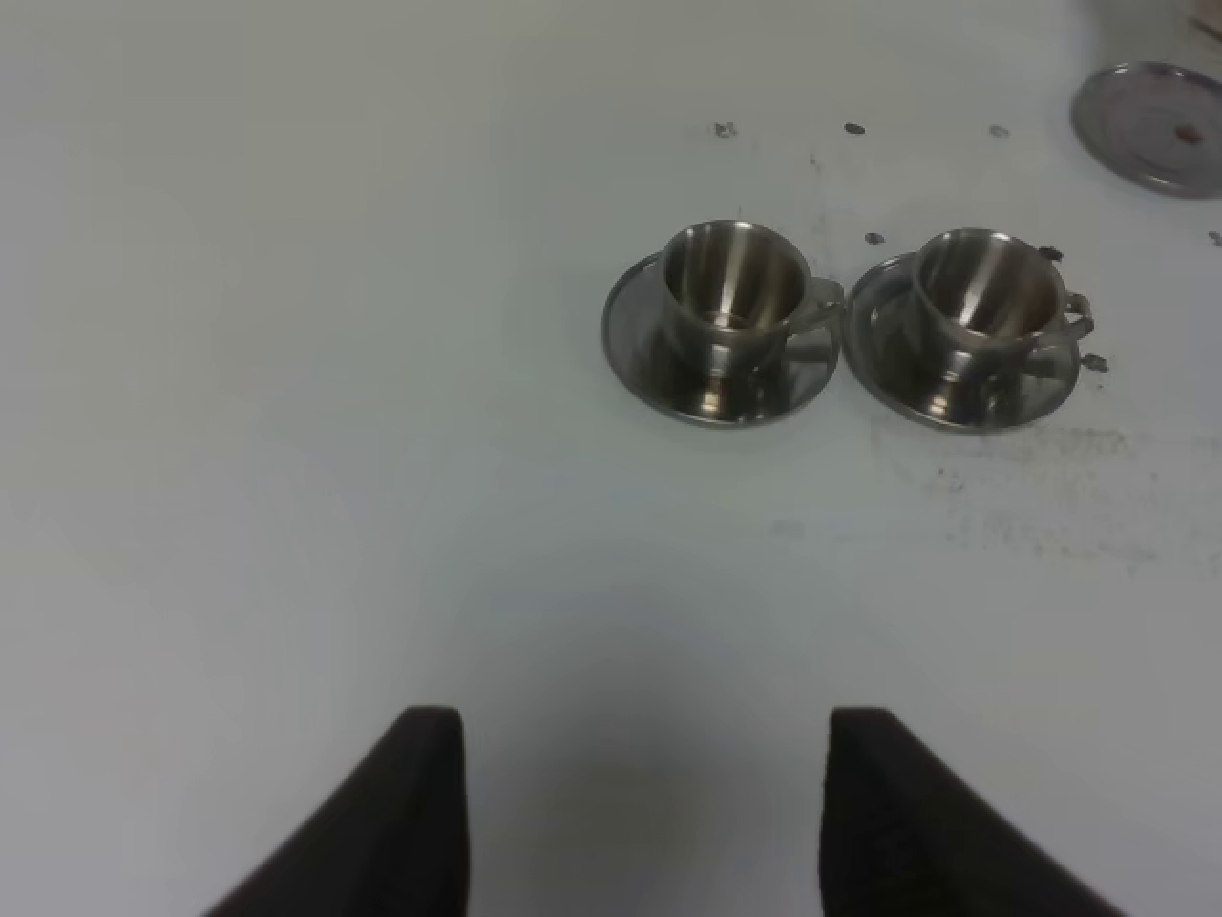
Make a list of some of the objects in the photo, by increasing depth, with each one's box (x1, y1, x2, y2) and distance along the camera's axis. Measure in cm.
- metal saucer: [603, 254, 840, 428], 44.0 cm
- metal cup: [655, 220, 844, 378], 44.2 cm
- metal cup: [909, 229, 1094, 382], 44.4 cm
- metal saucer: [844, 254, 1081, 434], 44.7 cm
- metal saucer: [1071, 63, 1222, 199], 53.3 cm

